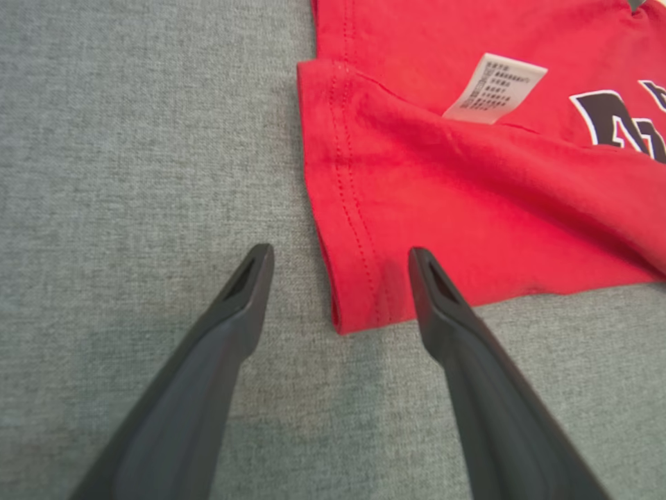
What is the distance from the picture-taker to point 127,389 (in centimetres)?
9.4

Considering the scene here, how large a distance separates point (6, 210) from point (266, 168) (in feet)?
0.254

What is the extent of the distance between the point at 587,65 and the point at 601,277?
124mm

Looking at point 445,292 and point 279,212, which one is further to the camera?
point 279,212

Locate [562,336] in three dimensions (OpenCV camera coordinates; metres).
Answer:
(0.096, 0.036, 0.142)

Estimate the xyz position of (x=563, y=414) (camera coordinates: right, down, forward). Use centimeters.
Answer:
(9.2, 6.6, 13.6)

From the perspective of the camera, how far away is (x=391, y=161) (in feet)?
0.434

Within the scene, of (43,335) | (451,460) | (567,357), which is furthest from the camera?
(567,357)

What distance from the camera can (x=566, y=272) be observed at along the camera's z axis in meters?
0.147

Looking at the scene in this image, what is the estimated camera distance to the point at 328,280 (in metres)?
0.117

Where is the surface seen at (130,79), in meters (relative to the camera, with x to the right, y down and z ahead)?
(-0.069, -0.058, 0.111)

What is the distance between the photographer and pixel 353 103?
131 mm

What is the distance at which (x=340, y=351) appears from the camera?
0.373 ft

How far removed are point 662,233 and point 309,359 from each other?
0.580 feet

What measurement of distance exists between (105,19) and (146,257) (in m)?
0.089

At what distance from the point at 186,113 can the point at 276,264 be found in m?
0.061

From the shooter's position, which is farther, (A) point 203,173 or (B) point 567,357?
(B) point 567,357

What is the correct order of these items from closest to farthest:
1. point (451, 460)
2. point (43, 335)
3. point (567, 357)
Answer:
point (43, 335) → point (451, 460) → point (567, 357)

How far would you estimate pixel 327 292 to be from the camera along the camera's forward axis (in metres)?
0.116

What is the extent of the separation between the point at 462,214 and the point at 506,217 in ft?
0.073

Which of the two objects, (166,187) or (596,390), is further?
(596,390)

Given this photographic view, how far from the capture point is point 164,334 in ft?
0.326

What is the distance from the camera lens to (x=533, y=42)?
0.578 feet
